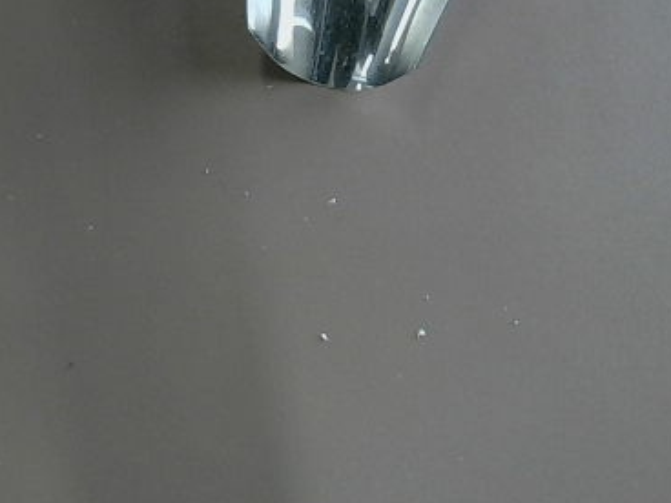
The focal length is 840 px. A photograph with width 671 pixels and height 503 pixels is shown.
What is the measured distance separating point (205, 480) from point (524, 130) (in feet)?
0.632

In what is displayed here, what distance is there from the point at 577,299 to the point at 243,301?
0.134 metres

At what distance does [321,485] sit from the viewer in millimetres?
351

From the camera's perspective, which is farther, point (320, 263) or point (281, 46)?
point (320, 263)

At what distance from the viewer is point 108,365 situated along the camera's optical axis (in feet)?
1.149

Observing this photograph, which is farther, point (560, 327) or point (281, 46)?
point (560, 327)

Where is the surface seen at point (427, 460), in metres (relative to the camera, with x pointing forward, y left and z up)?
(0.349, -0.037, -0.084)

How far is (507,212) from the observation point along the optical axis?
0.340 m

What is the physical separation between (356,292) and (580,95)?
0.390 feet

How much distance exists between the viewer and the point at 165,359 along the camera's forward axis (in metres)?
0.349

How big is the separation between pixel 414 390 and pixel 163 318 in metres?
0.107

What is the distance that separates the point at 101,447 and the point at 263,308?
8.9 centimetres

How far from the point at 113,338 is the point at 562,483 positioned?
0.190 m

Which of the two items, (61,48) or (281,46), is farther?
(61,48)

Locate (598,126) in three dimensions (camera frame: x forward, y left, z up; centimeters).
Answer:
(33.6, -10.4, 5.0)

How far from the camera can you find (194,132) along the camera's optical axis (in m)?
0.341

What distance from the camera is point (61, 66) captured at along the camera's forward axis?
0.341 metres

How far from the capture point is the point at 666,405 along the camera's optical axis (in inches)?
13.54

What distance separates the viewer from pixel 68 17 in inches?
13.35

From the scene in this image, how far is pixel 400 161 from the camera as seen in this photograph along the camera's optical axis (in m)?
0.339

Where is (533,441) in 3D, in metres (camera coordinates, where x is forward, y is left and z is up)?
(0.347, -0.079, -0.076)
